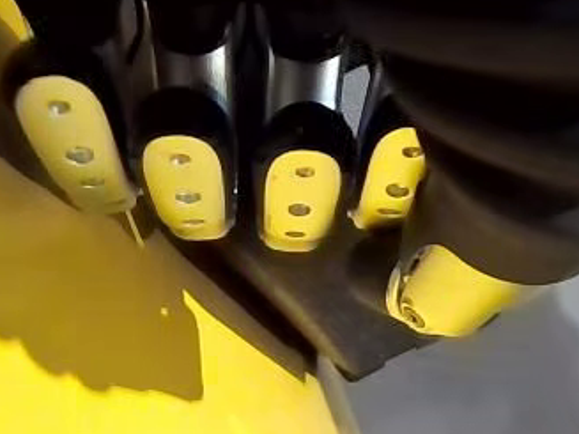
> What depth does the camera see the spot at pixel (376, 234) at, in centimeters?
The camera is 10.3 cm from the spot at pixel (376, 234).
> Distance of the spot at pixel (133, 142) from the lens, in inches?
3.8 in from the camera.
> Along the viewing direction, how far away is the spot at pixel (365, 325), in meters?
Depth: 0.192 m.
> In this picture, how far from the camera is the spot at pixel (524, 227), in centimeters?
6.8 cm from the camera.
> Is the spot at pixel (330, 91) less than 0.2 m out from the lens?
Yes.
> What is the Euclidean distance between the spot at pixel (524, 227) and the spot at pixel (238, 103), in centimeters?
Approximately 5.5 cm.
